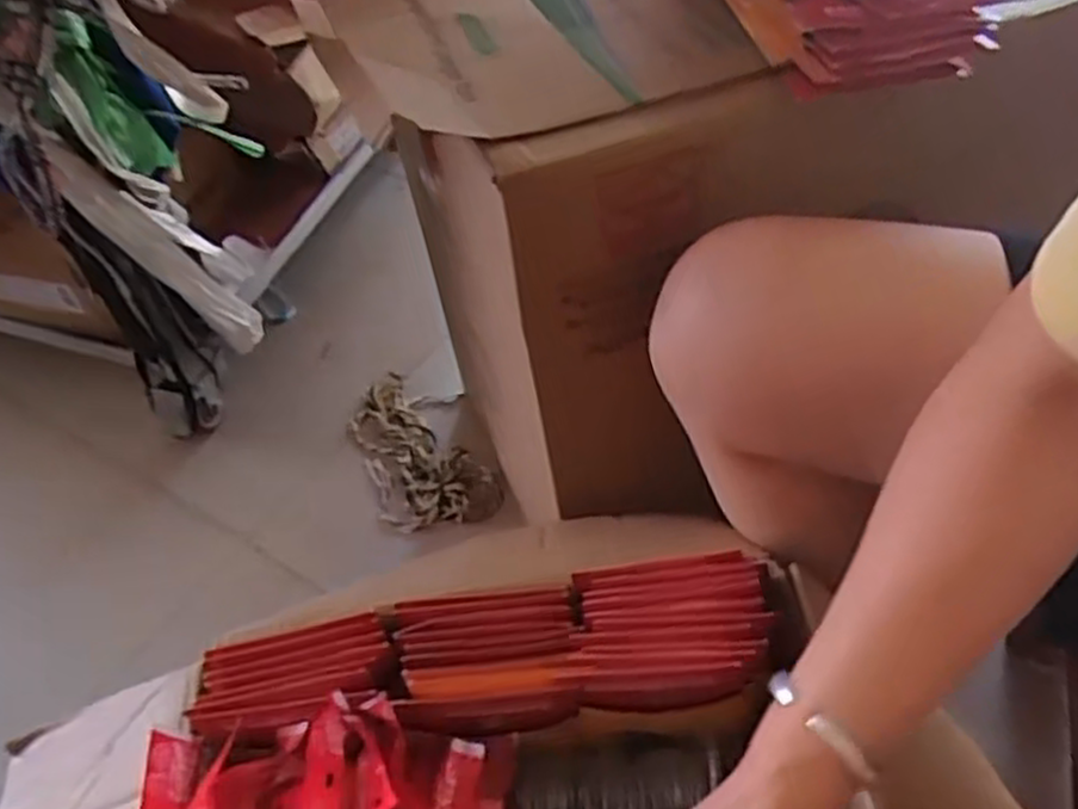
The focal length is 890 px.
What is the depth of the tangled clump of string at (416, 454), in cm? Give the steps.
Edges: (365, 393), (490, 517)
Actual size ~ 19.9 cm
Apparent size = sqrt((490 - 365)**2 + (517 - 393)**2) = 176 px
Depth = focal length * actual size / apparent size = 890 * 19.9 / 176 = 100.6 cm
